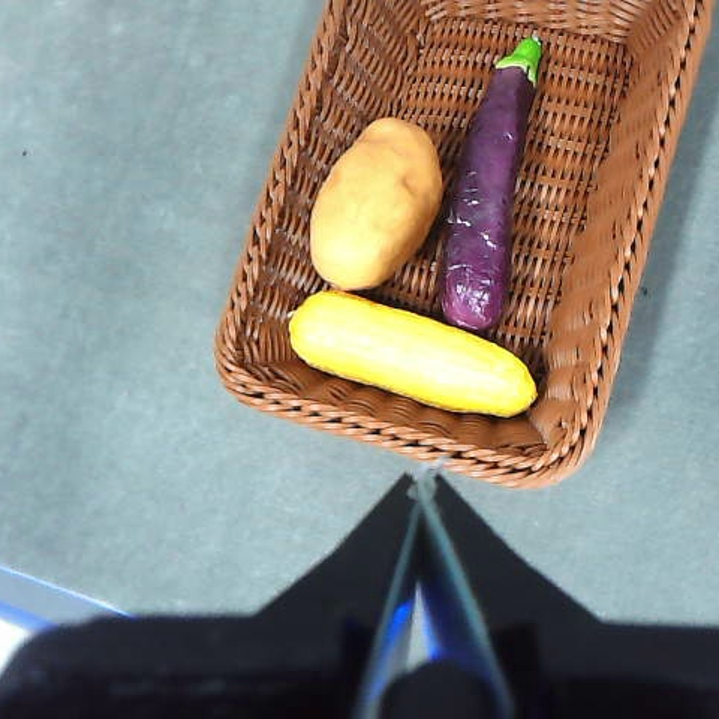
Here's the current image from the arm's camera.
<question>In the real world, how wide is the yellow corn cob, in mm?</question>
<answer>41 millimetres</answer>
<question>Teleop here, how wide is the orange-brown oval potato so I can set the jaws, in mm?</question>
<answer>57 millimetres</answer>
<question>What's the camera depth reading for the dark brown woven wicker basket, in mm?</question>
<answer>323 millimetres</answer>
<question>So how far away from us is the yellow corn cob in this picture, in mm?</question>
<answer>332 millimetres</answer>
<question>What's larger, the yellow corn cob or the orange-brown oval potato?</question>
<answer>the yellow corn cob</answer>
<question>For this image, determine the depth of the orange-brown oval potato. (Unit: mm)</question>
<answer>327 millimetres</answer>
